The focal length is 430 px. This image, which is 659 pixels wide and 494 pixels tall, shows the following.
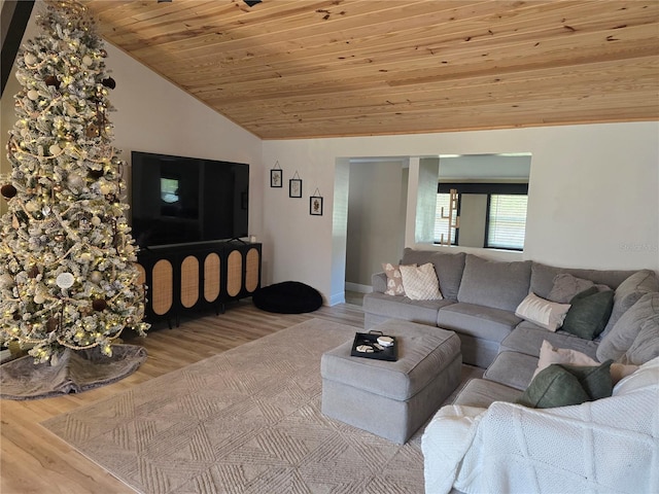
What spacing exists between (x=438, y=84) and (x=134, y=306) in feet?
10.5

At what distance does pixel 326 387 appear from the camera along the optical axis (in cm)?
281

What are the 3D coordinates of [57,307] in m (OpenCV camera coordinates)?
(-2.02, 0.45, 3.18)

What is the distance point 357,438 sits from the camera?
102 inches

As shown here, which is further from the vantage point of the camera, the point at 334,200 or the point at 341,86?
the point at 334,200

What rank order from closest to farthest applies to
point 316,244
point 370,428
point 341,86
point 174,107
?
point 370,428 → point 341,86 → point 174,107 → point 316,244

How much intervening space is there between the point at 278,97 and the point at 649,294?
3.77 m

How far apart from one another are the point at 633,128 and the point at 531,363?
8.39 feet

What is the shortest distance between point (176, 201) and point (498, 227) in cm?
433

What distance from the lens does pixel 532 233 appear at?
4383 millimetres

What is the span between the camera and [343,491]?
213cm

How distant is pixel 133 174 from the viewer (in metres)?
4.28

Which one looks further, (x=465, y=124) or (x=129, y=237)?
(x=465, y=124)

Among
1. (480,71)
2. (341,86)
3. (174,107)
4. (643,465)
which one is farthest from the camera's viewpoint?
(174,107)

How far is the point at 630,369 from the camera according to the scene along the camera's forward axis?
1.85 m

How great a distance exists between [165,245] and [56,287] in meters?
1.56

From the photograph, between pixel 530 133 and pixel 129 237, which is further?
pixel 530 133

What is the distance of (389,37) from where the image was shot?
10.5ft

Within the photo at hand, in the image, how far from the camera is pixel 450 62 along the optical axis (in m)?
3.40

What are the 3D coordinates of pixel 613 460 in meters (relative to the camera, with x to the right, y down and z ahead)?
(0.91, 0.68, 1.38)

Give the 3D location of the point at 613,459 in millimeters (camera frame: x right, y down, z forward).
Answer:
(908, 681, 1376)

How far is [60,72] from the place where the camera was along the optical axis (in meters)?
3.11

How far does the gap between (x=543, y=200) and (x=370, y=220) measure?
9.36 ft
